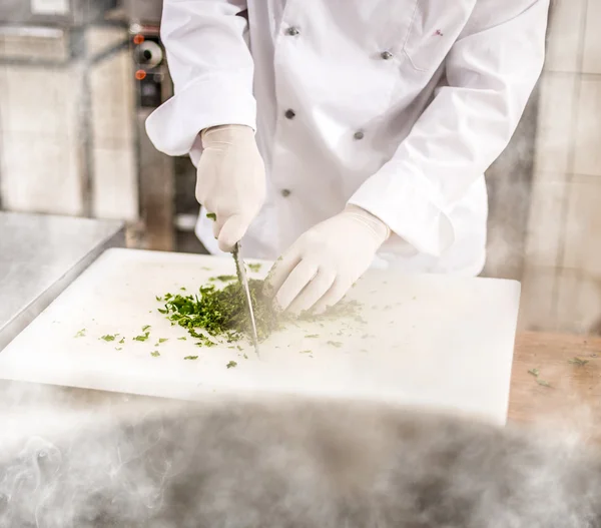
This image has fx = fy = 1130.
1. In this picture, how far from the camera is the point at (191, 129)? Roughly is fine. Tell me briefly.
1.5 m from the camera.
2. Estimate how far from the lens the white latex glove at (230, 180) is. Roughly is fine. Tell me briefly.
Around 1.5 m.
3. What distance is there between the point at (452, 160) and the knife at (246, 291)? Roughly is fine. Tell me briefly.
That's roughly 0.3 m.
4. Can you tell how far the knife is from the camera? Roughly is fine. Tell me briefly.
The camera is 1.4 m from the knife.
5. How far is the point at (468, 291) located from the point at (191, 129)? Roughly is fine. Tell me briefly.
Roughly 0.4 m in a straight line.
6. The point at (468, 291) — depth? Roughly is fine. Tell me briefly.
About 1.5 m.
7. The point at (218, 93) is how far from the camera? Roughly is fine. Tell me briefly.
Close to 1.5 m.
